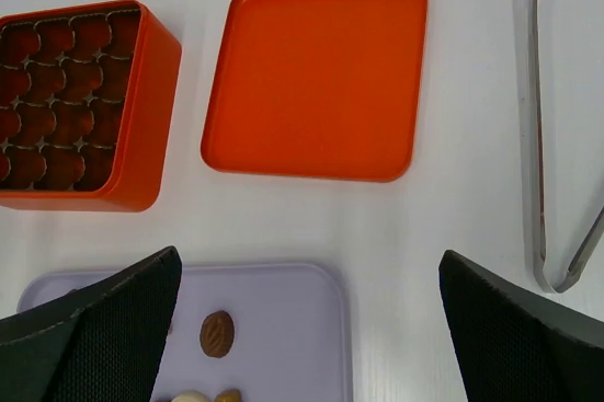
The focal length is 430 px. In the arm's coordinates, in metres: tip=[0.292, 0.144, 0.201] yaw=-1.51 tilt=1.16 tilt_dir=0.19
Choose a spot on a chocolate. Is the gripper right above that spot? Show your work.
Chocolate: pixel (218, 325)
Going straight down, the gripper lands at: (382, 299)
Gap right in the picture ≈ -0.127 m
Gap up in the picture ≈ -0.019 m
Picture right, in the arm's axes = (cos(yaw), sin(yaw)) = (cos(-1.51), sin(-1.51)) = (0.061, -0.998)
Picture up, in the arm's axes = (-sin(yaw), cos(yaw)) = (0.998, 0.061)
Move = gap right × picture right + gap up × picture up = -0.127 × (0.061, -0.998) + (-0.019) × (0.998, 0.061) = (-0.027, 0.126) m
New position = tip + move = (0.292, 0.144) + (-0.027, 0.126) = (0.265, 0.270) m
Distance to move = √((-0.027)² + 0.126²) = 0.129 m
Lined up (within 0.02 m)? 0.129 ≥ 0.02, so no
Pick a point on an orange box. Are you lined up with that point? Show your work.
Orange box: pixel (67, 121)
Going straight down, the gripper lands at: (382, 299)
Gap right in the picture ≈ -0.275 m
Gap up in the picture ≈ 0.161 m
Picture right, in the arm's axes = (cos(yaw), sin(yaw)) = (cos(-1.51), sin(-1.51)) = (0.061, -0.998)
Picture up, in the arm's axes = (-sin(yaw), cos(yaw)) = (0.998, 0.061)
Move = gap right × picture right + gap up × picture up = -0.275 × (0.061, -0.998) + 0.161 × (0.998, 0.061) = (0.144, 0.284) m
New position = tip + move = (0.292, 0.144) + (0.144, 0.284) = (0.436, 0.428) m
Distance to move = √(0.144² + 0.284²) = 0.318 m
Lined up (within 0.02 m)? 0.318 ≥ 0.02, so no
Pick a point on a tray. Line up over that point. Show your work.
Tray: pixel (318, 73)
Going straight down, the gripper lands at: (382, 299)
Gap right in the picture ≈ -0.048 m
Gap up in the picture ≈ 0.196 m
Picture right, in the arm's axes = (cos(yaw), sin(yaw)) = (cos(-1.51), sin(-1.51)) = (0.061, -0.998)
Picture up, in the arm's axes = (-sin(yaw), cos(yaw)) = (0.998, 0.061)
Move = gap right × picture right + gap up × picture up = -0.048 × (0.061, -0.998) + 0.196 × (0.998, 0.061) = (0.193, 0.060) m
New position = tip + move = (0.292, 0.144) + (0.193, 0.060) = (0.485, 0.204) m
Distance to move = √(0.193² + 0.060²) = 0.202 m
Lined up before moving (within 0.02 m)? 0.202 ≥ 0.02, so no
